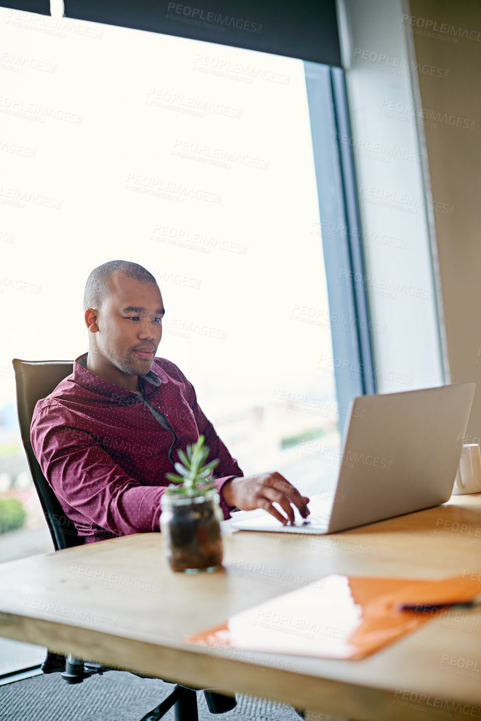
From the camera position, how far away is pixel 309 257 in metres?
3.22

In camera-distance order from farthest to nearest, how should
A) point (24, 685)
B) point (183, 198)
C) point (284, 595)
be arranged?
point (183, 198), point (24, 685), point (284, 595)

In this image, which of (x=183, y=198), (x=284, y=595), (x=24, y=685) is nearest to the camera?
(x=284, y=595)

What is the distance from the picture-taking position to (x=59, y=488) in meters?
1.43

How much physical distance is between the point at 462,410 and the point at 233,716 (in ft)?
4.31

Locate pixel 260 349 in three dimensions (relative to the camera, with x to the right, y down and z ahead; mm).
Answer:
(93, -52, 2979)

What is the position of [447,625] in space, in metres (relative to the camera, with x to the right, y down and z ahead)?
(0.21, 0.27, 0.66)

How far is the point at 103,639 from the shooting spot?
2.42 feet

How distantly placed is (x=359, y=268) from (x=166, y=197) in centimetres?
118

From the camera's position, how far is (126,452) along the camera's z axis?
160 centimetres

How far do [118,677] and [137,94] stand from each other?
2248 millimetres

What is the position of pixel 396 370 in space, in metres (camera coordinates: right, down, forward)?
(0.80, 0.05, 3.30)

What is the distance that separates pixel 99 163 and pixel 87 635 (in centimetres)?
210

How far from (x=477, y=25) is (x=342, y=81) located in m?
0.76

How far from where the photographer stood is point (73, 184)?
2.44 metres

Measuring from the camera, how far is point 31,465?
1.43m

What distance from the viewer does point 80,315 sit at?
2436 mm

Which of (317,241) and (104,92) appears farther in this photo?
(317,241)

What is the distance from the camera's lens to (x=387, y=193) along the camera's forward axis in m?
3.24

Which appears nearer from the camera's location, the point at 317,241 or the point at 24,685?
the point at 24,685

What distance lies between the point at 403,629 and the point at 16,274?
200cm

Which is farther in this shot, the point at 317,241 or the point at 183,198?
the point at 317,241

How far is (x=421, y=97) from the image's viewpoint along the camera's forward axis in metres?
3.09
